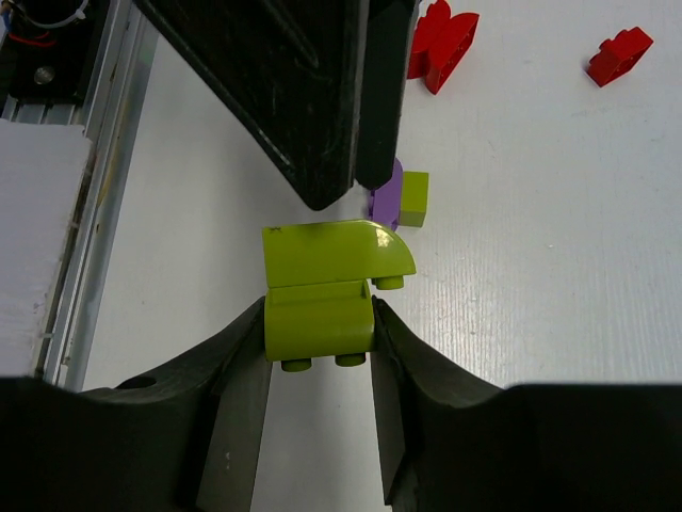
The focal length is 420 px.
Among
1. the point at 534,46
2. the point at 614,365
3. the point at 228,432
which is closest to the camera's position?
the point at 228,432

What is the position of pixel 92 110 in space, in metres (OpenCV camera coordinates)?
(-0.232, -0.141, 0.384)

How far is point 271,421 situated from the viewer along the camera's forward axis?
0.300 metres

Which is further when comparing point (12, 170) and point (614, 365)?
point (12, 170)

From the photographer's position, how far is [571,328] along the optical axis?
29.9 cm

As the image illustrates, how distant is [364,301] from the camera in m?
0.125

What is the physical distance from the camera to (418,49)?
33.6cm

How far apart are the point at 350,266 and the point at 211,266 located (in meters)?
0.230

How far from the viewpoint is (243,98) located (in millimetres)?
106

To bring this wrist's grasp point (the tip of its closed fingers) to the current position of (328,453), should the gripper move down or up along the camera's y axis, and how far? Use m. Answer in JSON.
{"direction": "down", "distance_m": 0.117}

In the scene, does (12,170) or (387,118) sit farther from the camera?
(12,170)

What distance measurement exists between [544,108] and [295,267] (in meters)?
0.313

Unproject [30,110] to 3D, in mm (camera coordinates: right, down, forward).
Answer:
(-295, -144, 391)

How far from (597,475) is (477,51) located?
0.407m

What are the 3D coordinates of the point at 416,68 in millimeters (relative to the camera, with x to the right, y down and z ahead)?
(64, -165, 354)

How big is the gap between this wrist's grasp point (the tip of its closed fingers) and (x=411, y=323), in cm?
17.3

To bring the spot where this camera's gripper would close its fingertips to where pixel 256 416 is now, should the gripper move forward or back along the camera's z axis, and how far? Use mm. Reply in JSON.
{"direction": "back", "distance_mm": 40}

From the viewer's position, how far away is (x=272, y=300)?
0.127 meters

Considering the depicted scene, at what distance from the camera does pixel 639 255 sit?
0.309 meters

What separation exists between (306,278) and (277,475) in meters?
0.217

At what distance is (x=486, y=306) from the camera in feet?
1.012

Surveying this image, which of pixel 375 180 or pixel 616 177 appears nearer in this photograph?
pixel 375 180

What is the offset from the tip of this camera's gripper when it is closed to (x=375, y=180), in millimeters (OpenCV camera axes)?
(21, -52, 33)

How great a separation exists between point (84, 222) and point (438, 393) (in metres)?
0.378

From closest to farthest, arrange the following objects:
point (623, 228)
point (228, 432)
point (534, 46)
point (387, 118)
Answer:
1. point (228, 432)
2. point (387, 118)
3. point (623, 228)
4. point (534, 46)

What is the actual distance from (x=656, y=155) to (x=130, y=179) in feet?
1.434

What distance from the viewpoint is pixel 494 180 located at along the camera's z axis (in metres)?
0.334
